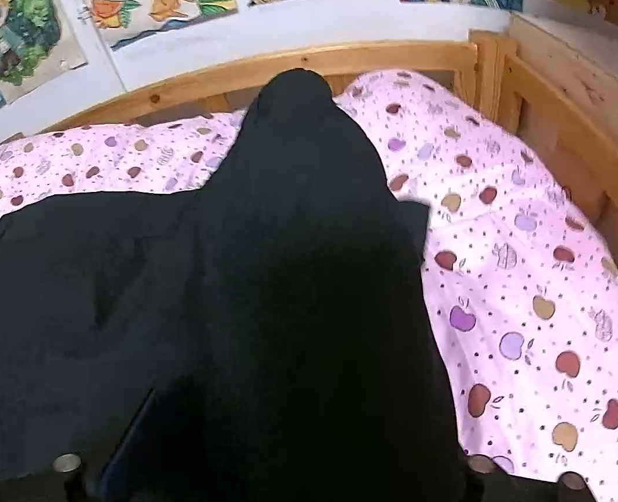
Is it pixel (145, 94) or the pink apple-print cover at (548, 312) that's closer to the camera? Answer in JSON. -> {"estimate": "pink apple-print cover at (548, 312)"}
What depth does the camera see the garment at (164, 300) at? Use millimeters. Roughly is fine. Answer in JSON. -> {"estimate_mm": 162}
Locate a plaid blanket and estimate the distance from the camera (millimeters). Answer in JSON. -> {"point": null, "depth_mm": null}
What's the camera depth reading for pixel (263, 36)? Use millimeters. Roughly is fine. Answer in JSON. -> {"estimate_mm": 563}
